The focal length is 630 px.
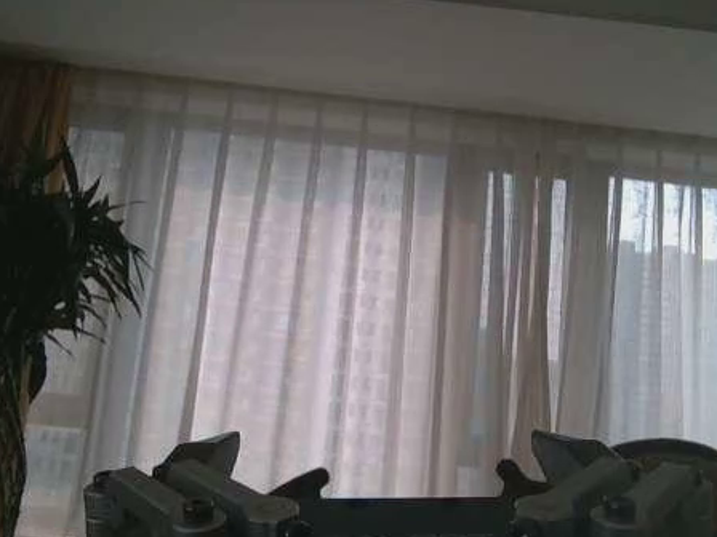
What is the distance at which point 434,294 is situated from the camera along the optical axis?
250.2cm

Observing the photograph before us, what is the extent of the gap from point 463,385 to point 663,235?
1.067 m

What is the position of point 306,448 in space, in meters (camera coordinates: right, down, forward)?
(-0.196, 0.682, 2.353)

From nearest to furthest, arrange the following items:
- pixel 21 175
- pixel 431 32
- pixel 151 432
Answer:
pixel 21 175
pixel 431 32
pixel 151 432

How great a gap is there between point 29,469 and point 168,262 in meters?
0.915

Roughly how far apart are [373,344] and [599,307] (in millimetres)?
934

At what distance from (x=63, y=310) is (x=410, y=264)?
4.234ft

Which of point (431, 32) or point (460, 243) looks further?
point (460, 243)

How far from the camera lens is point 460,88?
231.5 cm

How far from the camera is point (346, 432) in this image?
2373mm

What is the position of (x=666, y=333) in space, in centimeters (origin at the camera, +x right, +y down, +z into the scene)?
(125.0, 26.4, 254.0)

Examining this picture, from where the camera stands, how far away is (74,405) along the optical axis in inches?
93.02

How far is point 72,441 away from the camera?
91.88 inches

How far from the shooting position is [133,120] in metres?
2.598

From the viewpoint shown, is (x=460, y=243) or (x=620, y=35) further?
(x=460, y=243)

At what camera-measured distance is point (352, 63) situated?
7.218 ft

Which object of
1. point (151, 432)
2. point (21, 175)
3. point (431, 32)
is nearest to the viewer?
point (21, 175)

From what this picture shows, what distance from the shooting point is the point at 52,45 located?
2.285m

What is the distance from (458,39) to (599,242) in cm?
111.3

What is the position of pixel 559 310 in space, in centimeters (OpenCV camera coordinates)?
(81.0, 17.3, 253.5)

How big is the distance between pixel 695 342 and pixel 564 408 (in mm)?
614

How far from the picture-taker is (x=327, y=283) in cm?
249.0
